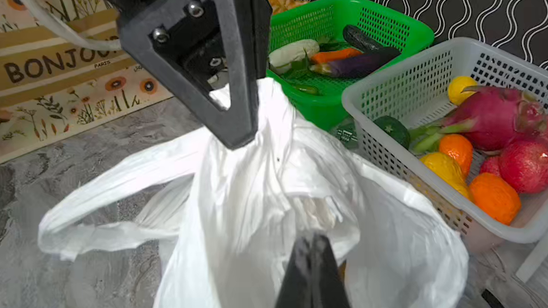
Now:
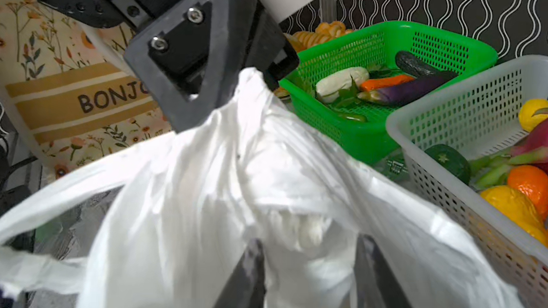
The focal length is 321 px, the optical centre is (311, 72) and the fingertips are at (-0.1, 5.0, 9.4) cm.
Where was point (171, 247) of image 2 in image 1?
[233, 232]
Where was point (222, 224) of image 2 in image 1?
[269, 214]
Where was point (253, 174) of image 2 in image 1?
[286, 173]
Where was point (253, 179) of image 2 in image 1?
[286, 176]
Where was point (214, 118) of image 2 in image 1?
[259, 137]
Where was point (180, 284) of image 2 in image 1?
[240, 259]
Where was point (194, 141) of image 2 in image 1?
[247, 154]
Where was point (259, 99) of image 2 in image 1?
[286, 114]
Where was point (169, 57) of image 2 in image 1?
[169, 47]
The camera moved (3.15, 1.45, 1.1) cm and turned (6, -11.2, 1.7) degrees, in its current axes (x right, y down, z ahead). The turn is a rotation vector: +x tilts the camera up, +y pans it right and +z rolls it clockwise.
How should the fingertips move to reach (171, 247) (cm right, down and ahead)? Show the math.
Match in image 1: (233, 232)
Lens distortion: small
Corrected for the turn = (233, 232) rotated by (-6, 11.2, -1.7) degrees = (300, 273)
Shift in x = 300 - 171 = 129 px
Pixels from centre = 300 - 311 = -11 px
Depth = (focal length * move right - pixels from centre * move ahead) / shift = (321 * 3.15 - (-11) * 1.1) / 129 = (1011.15 - (-12.1)) / 129 = 1023.25 / 129 = 7.9 cm
Right of the camera ~ -3.4 cm
Down from the camera ~ 4.1 cm
Offset = (right, down, depth) - fingertips = (-3.4, 4.1, 7.9) - (-0.1, 5.0, 9.4) = (-3.3, -0.9, -1.5) cm
Between the fingers? maybe
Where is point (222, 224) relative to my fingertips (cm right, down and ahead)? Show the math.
Match in image 1: (269, 214)
Lens distortion: small
Corrected for the turn = (269, 214) rotated by (-6, 11.2, -1.7) degrees = (336, 256)
Shift in x = 336 - 222 = 114 px
Pixels from centre = 336 - 311 = 25 px
Depth = (focal length * move right - pixels from centre * move ahead) / shift = (321 * 3.15 - 25 * 1.1) / 114 = (1011.15 - 27.5) / 114 = 983.65 / 114 = 8.6 cm
Right of the camera ~ -2.4 cm
Down from the camera ~ 3.8 cm
Offset = (right, down, depth) - fingertips = (-2.4, 3.8, 8.6) - (-0.1, 5.0, 9.4) = (-2.3, -1.2, -0.8) cm
Between the fingers? maybe
